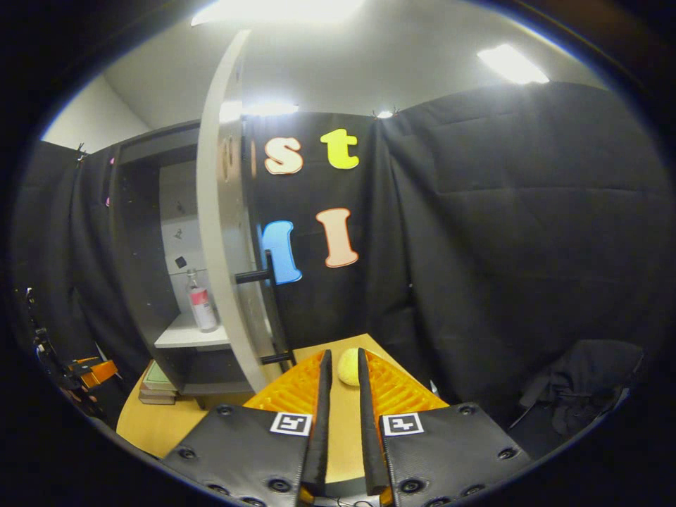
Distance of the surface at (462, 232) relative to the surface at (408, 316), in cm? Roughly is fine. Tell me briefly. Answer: That's roughly 54 centimetres.
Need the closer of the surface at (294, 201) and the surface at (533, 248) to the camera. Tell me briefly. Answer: It's the surface at (533, 248).
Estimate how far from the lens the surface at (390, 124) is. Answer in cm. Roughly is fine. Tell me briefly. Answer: Roughly 109 centimetres from the viewpoint.
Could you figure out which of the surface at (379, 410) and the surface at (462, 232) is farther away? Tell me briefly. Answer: My answer is the surface at (462, 232).
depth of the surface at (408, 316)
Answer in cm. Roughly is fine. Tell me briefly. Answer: That's 106 centimetres.
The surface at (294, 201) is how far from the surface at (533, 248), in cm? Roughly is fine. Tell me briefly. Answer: Somewhere around 100 centimetres.
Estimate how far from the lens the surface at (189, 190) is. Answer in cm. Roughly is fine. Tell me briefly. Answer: Roughly 57 centimetres.
